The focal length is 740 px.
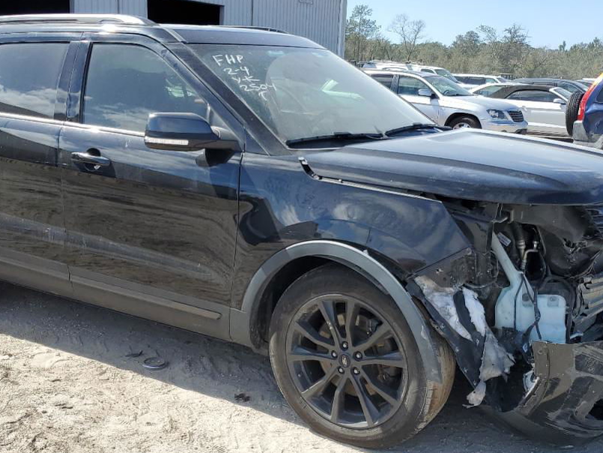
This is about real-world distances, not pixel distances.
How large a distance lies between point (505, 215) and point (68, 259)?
2447 millimetres

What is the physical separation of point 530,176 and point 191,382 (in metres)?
2.13

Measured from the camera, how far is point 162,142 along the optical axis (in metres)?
3.49

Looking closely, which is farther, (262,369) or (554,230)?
(262,369)

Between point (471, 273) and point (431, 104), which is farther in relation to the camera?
point (431, 104)

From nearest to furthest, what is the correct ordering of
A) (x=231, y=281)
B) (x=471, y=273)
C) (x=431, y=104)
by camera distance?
(x=471, y=273), (x=231, y=281), (x=431, y=104)

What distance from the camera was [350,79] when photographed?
451 centimetres

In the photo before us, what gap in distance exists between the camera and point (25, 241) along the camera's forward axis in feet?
14.2

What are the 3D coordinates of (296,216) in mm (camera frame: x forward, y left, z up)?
(3362, 25, 46)

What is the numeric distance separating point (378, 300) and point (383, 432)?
2.00ft

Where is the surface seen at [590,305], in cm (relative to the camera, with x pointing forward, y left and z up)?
(341, -132, -36)

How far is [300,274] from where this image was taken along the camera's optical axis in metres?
3.58

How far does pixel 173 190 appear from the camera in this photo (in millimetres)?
3697

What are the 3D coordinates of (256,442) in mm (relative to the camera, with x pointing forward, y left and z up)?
(3458, 214, -1022)

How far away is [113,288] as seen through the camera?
13.3 ft

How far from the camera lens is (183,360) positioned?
436 cm

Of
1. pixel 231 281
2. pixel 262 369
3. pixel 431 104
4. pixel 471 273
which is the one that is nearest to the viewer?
pixel 471 273

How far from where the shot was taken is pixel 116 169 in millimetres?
3853

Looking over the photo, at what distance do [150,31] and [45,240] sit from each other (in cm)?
135

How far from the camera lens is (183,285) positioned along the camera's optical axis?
377 cm

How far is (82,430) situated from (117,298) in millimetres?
818

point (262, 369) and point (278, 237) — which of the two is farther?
point (262, 369)

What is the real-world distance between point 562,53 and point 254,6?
4990 cm
